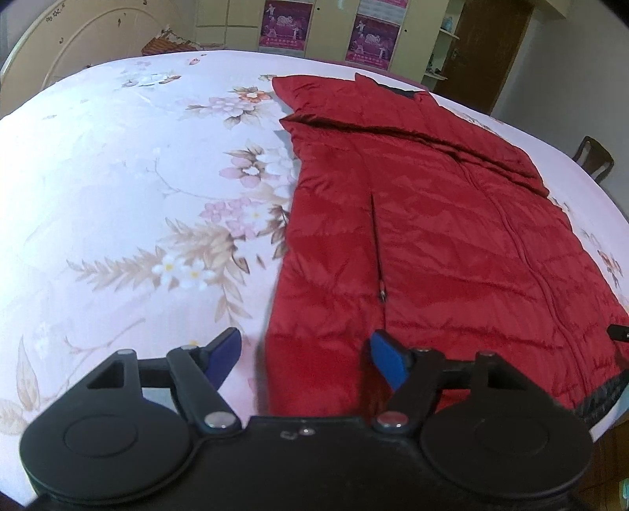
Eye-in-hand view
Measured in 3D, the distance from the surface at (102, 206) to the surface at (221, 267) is 0.119 m.
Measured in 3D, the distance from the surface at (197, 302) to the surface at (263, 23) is 2.535 m.
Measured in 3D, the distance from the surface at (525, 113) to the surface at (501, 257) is 3.362 m.
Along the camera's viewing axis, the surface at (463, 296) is 0.177 m out.
